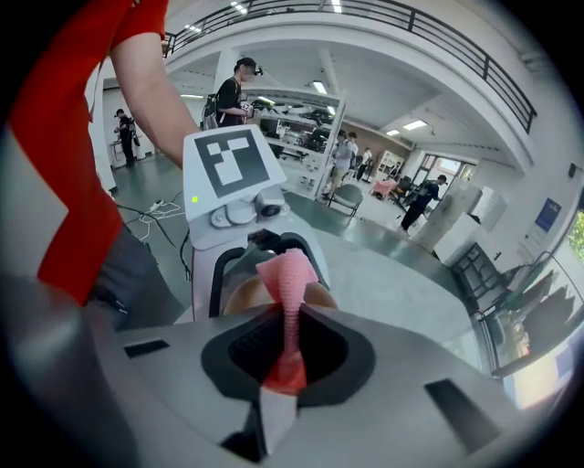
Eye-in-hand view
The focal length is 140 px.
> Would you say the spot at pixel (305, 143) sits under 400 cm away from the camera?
Yes
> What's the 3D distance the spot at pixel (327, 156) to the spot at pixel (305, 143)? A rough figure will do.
44 cm
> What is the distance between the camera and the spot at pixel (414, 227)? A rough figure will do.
362 cm
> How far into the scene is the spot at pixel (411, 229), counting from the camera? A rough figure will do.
344 cm
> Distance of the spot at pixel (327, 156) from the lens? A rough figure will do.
200 cm
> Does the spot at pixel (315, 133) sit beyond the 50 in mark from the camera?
Yes
